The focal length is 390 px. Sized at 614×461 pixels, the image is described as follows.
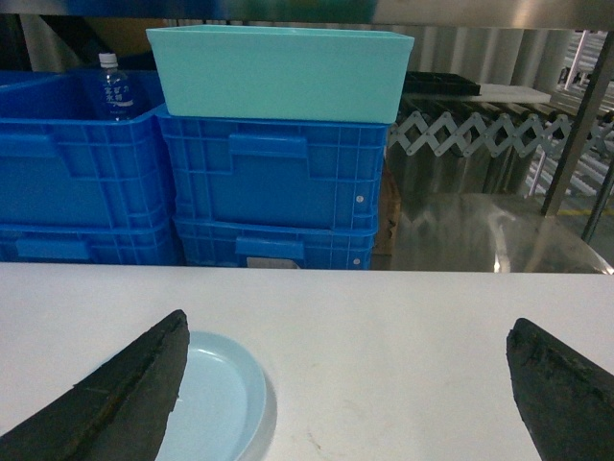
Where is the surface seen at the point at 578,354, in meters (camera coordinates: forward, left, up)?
(0.083, -0.058, -0.025)

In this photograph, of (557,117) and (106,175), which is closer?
(106,175)

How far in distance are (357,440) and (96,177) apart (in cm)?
45.7

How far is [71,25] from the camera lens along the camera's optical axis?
1.199 m

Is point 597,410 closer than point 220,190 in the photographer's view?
Yes

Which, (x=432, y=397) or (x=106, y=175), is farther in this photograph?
(x=106, y=175)

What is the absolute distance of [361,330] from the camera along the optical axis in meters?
0.467

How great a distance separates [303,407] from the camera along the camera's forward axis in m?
0.370

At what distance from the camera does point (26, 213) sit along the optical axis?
0.551 meters

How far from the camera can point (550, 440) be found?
0.085 m

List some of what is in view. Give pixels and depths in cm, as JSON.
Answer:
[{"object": "folding conveyor", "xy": [488, 134], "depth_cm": 139.7}, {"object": "blue tray", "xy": [217, 399], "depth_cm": 37.5}]

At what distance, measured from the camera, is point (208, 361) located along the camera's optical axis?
41.5 centimetres

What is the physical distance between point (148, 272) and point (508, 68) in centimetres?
199.1

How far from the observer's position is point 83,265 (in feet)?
1.861

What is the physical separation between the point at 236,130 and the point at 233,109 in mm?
27

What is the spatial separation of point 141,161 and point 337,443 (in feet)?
1.378

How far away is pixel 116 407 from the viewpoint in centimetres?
6.9

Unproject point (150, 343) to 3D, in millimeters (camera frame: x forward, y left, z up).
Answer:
(83, 35, -22)
